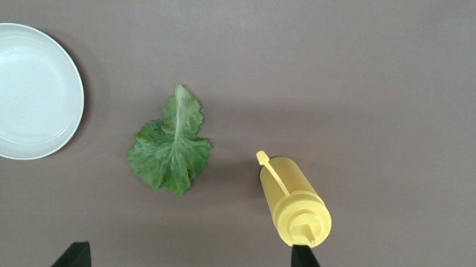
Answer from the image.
Q1. Sideways move to line up with the yellow squeeze bottle, please. Answer in millimeters. Leave out the unit. Use signs: + is left.
A1. -103

Q2. How far does the yellow squeeze bottle lie from the point of view of this shot? Answer in millimeters. Leave out the unit.
A2. 370

